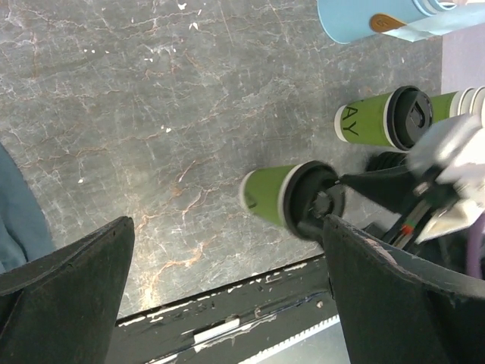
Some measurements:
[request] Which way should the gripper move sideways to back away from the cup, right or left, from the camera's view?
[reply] Left
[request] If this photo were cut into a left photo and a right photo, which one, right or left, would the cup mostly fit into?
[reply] Right
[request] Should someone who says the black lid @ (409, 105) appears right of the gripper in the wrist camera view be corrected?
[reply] No
